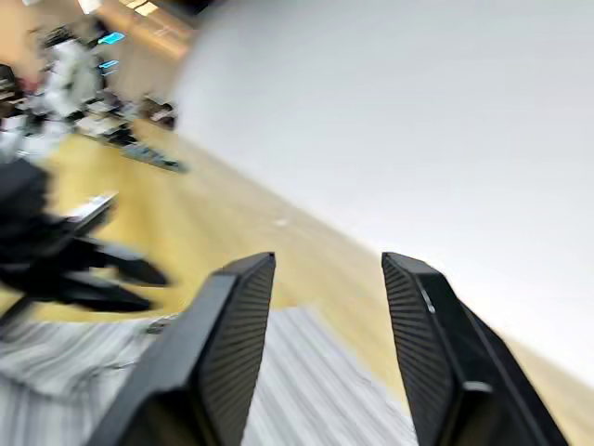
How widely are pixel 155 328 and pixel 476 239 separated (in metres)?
0.664

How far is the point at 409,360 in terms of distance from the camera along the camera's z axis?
73 mm

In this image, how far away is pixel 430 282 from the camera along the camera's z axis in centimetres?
7.0

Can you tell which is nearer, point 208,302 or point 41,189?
point 208,302

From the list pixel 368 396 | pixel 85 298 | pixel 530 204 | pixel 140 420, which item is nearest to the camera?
pixel 140 420

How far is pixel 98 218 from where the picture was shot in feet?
0.880

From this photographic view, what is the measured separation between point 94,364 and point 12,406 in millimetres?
59

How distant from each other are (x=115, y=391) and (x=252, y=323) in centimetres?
23.3

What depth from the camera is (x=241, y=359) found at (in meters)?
0.071

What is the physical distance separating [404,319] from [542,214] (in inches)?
26.58

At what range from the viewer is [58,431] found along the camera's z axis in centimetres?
19.3

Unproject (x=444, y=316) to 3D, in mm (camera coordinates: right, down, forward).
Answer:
(32, 17, 62)

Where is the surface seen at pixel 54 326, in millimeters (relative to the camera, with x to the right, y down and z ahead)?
(-228, 82, 262)

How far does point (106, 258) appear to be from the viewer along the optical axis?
23.3cm

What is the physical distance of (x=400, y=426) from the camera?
30.3 centimetres

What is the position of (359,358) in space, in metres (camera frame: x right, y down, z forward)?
(0.084, 0.165, 0.391)

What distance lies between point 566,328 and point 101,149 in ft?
4.257

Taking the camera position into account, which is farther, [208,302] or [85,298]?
[85,298]

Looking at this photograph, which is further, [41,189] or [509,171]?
[509,171]

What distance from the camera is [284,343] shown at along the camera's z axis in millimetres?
365

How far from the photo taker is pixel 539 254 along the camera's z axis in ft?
1.856

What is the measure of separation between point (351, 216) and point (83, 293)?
2.532 feet

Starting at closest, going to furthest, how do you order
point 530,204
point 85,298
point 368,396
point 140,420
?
1. point 140,420
2. point 85,298
3. point 368,396
4. point 530,204
